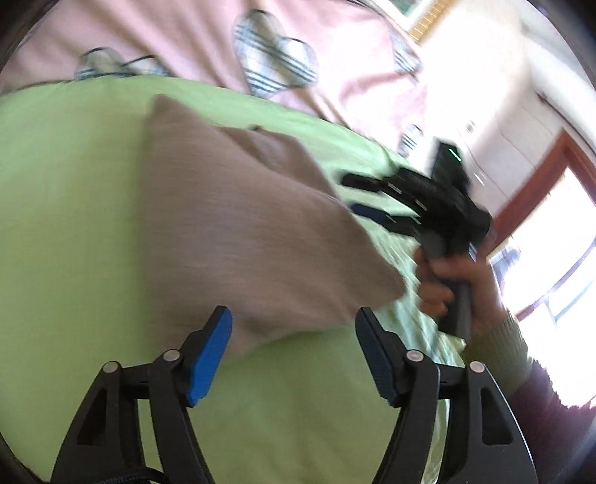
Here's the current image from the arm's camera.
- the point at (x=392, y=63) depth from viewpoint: 44 cm
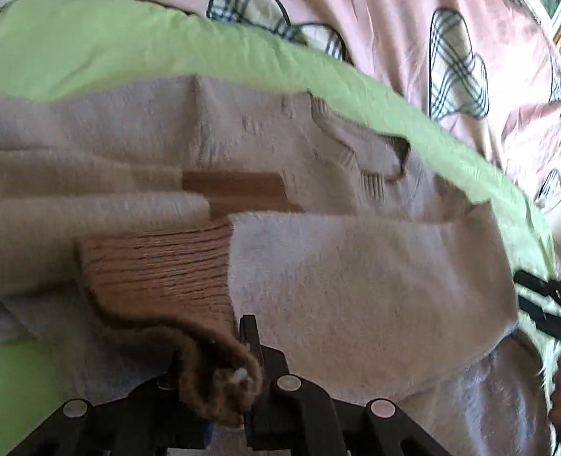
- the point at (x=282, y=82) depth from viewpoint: 31 cm
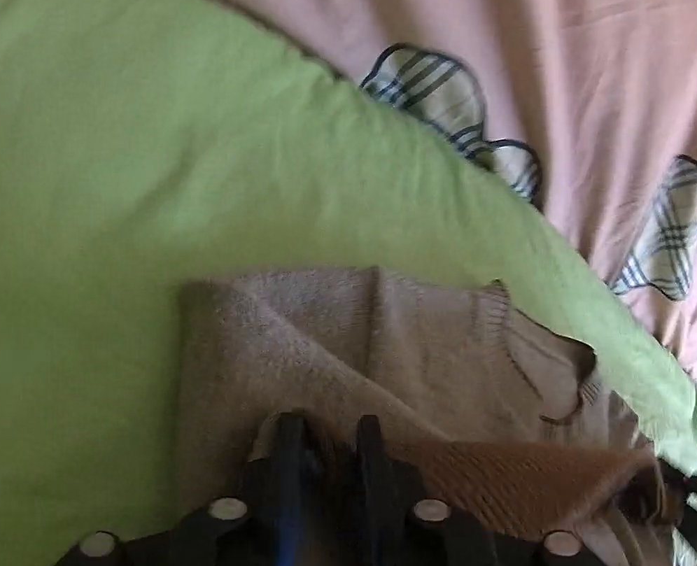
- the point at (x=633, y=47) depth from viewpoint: 28 cm
